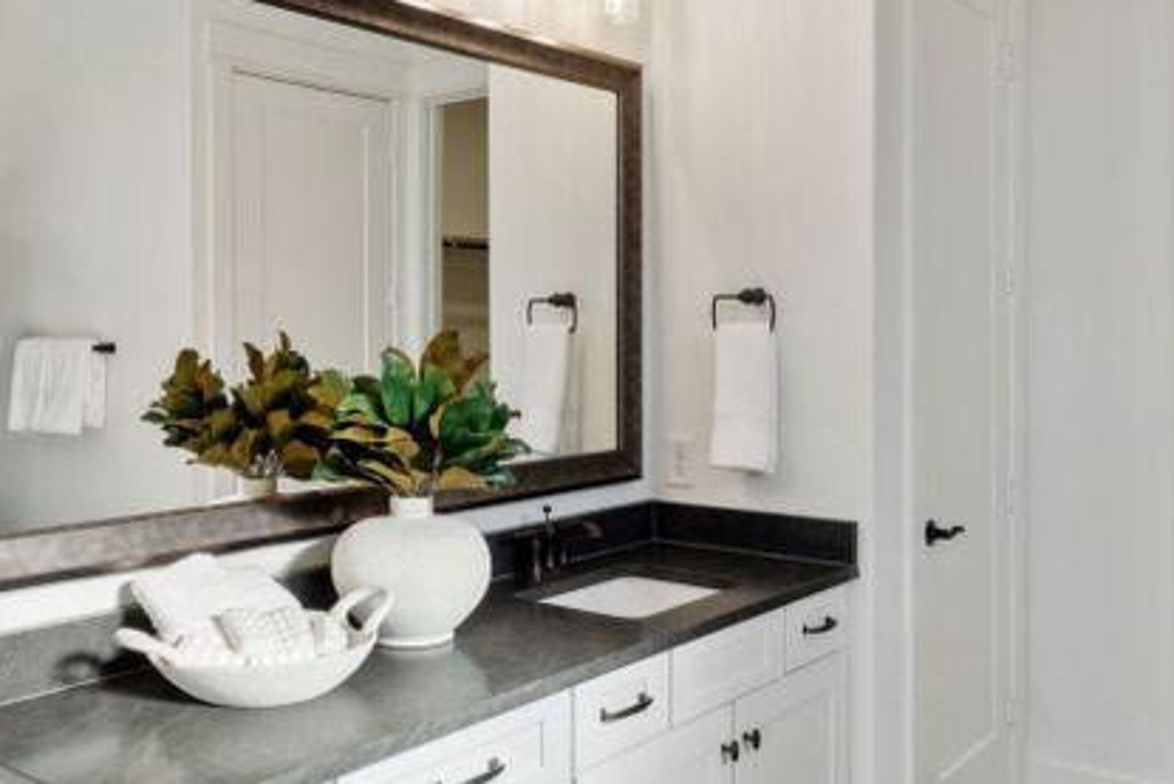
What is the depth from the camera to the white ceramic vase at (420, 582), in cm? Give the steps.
Opposite edges: (330, 573), (491, 573)
Actual span across the line of sight ≈ 27.2 cm
Span in the image = 491 − 330 = 161 px
Focal length ≈ 1250 px
Depth = focal length × actual span / span in the image = 1250 × 27.2 / 161 = 211.2 cm
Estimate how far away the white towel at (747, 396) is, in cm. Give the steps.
Opposite edges: (743, 318), (742, 471)
Actual span across the line of sight ≈ 35.2 cm
Span in the image = √((743 − 742)² + (471 − 318)²) = 153 px
Depth = focal length × actual span / span in the image = 1250 × 35.2 / 153 = 287.6 cm
